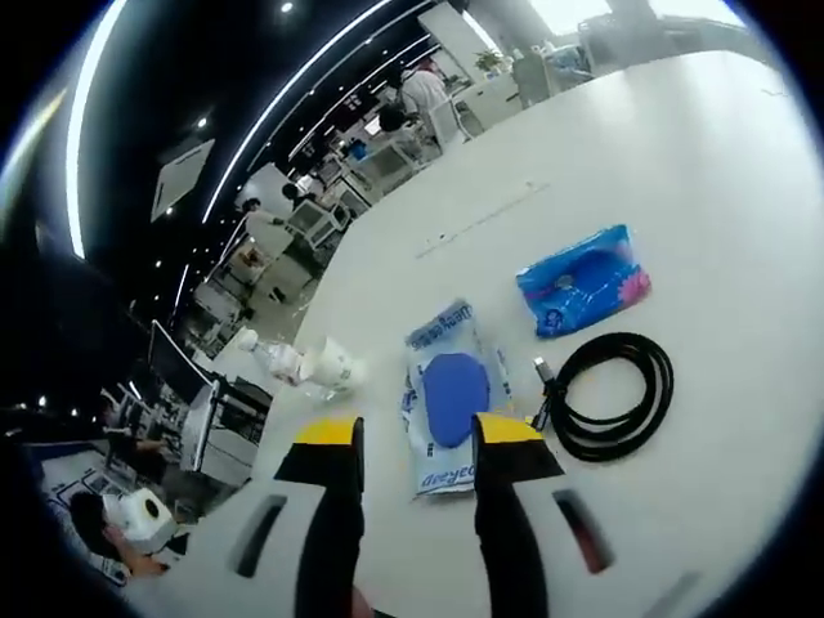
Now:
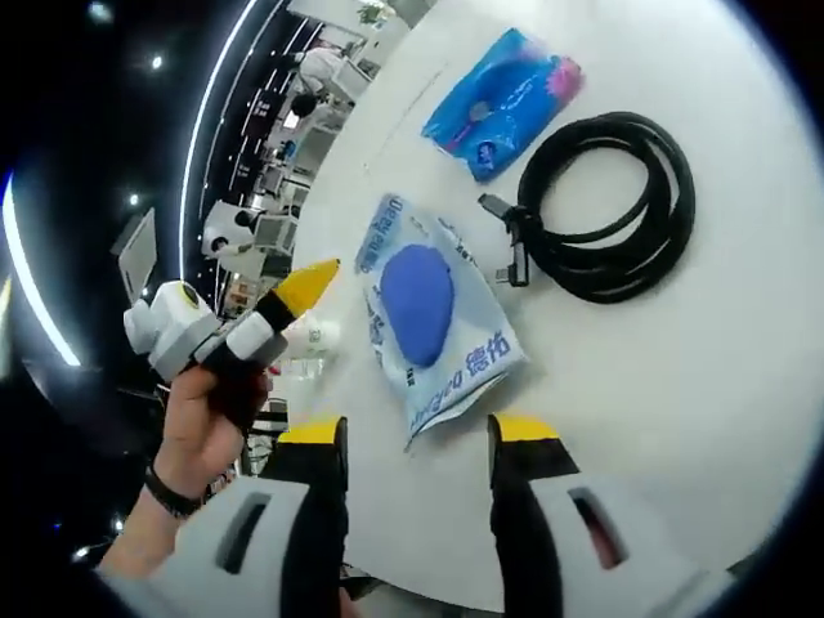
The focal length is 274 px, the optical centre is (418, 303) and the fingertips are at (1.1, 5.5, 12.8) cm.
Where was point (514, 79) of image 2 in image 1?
[602, 267]
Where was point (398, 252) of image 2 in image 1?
[452, 353]
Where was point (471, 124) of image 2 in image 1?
[552, 288]
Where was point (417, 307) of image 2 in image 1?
[453, 403]
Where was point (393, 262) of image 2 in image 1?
[444, 357]
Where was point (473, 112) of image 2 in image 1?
[559, 280]
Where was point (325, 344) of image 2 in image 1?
[350, 382]
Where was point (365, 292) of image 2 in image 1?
[407, 364]
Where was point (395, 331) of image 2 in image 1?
[428, 412]
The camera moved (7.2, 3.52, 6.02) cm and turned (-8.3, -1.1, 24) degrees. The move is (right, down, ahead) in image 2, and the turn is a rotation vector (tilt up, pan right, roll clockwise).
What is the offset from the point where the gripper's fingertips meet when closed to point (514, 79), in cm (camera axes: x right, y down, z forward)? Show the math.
Same point in image 1: (602, 267)
Lens distortion: too large to triangulate
Estimated depth ~ 14.0 cm
Right of the camera ~ 7.1 cm
Down from the camera ~ -16.5 cm
Offset = (right, down, depth) - fingertips = (7.1, -16.5, 14.0) - (1.1, 5.5, 12.8) = (6.0, -22.0, 1.2) cm
Between the fingers? no
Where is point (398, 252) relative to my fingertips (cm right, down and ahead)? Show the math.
Same point in image 1: (452, 353)
Lens distortion: small
Corrected for the turn = (452, 353) rotated by (8.3, 1.1, -24) degrees = (466, 295)
Parallax in x = 466 - 398 = 68 px
Pixels from centre = 466 - 418 = 48 px
Depth = (focal length * move right - pixels from centre * move ahead) / parallax = (274 * 7.2 - 48 * 6.02) / 68 = (1972.8 - 288.96) / 68 = 1683.84 / 68 = 24.8 cm
Right of the camera = (x - centre x) * depth / focal length = (398 - 418) * 24.8 / 274 = -1.8 cm
Down from the camera = (y - centre y) * depth / focal length = (252 - 303) * 24.8 / 274 = -4.6 cm
Offset = (right, down, depth) - fingertips = (-1.8, -4.6, 24.8) - (1.1, 5.5, 12.8) = (-2.9, -10.1, 12.0) cm
Between the fingers? no
